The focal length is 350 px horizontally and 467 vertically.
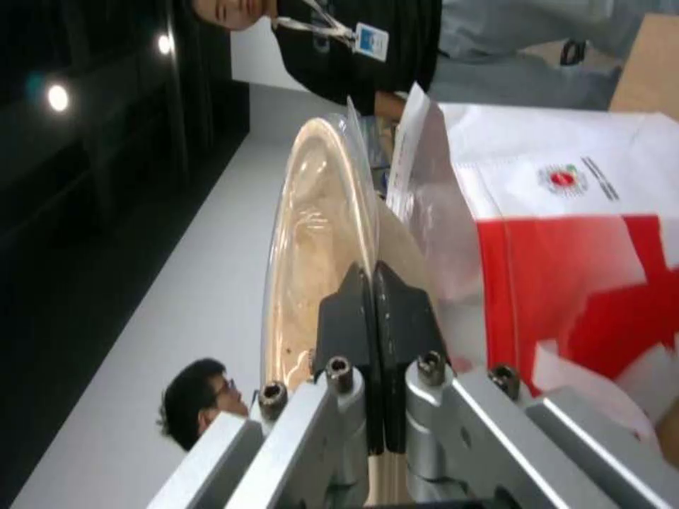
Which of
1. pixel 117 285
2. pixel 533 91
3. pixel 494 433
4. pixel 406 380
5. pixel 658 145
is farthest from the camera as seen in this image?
pixel 117 285

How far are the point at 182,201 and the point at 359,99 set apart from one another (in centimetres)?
361.5

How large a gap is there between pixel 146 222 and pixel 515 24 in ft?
12.664

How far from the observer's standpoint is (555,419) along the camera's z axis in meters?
0.076

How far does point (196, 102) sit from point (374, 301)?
190.15 inches

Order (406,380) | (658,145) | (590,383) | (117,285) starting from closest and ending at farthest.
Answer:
1. (406,380)
2. (590,383)
3. (658,145)
4. (117,285)

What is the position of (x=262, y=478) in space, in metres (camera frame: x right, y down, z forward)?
(-0.016, 0.034, 0.070)

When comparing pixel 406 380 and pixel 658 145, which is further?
pixel 658 145

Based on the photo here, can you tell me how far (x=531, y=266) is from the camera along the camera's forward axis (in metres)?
0.250

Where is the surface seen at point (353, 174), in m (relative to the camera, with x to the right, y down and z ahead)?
(0.006, -0.029, 0.154)

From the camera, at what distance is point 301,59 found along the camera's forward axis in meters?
1.107

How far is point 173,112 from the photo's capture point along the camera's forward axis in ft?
13.030

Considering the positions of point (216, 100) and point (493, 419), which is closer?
point (493, 419)

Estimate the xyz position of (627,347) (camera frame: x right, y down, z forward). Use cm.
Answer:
(21.1, 4.8, 25.0)

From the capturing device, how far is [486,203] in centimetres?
27.9

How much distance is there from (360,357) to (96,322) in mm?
3509

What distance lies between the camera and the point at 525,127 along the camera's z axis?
34.7cm

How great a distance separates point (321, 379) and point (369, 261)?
5.1 cm

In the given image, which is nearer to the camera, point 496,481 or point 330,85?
point 496,481

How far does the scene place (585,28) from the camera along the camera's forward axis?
100.0 centimetres

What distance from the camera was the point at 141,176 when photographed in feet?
12.456

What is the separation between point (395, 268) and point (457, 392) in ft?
0.241

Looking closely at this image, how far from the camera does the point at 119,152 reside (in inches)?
134.65
